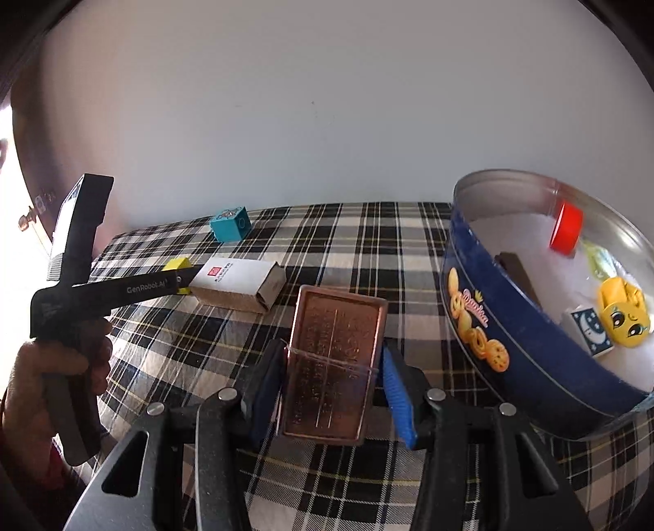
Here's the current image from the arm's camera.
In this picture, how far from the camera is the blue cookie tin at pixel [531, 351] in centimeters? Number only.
8.3
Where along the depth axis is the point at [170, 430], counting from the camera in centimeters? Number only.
5.8
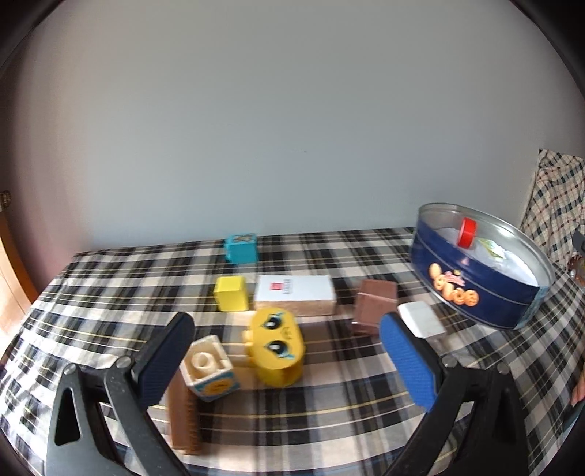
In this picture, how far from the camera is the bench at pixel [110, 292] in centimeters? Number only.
23.9
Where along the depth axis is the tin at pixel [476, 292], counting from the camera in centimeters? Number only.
17.3
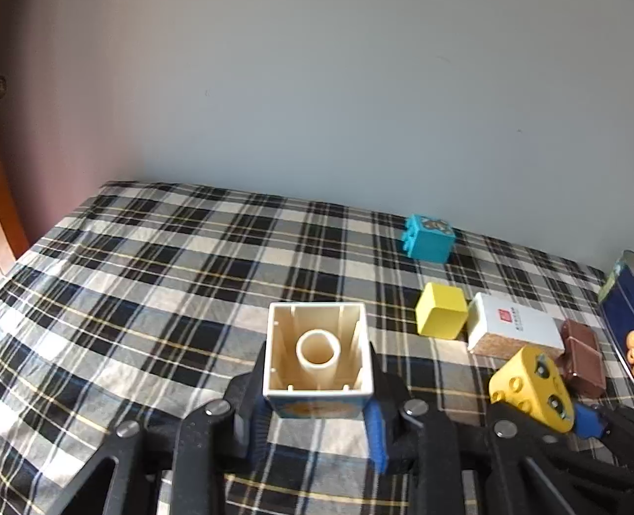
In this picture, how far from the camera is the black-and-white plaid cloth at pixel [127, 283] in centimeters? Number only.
19.8
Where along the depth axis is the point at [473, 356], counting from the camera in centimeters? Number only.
18.0
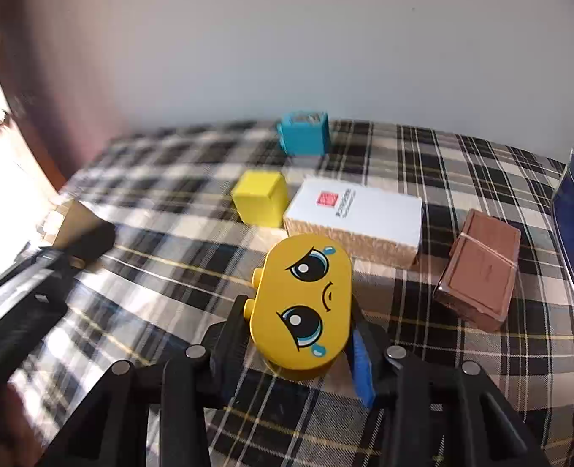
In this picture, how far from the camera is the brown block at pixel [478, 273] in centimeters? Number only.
11.1
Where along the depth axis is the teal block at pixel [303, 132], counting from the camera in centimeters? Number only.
23.3
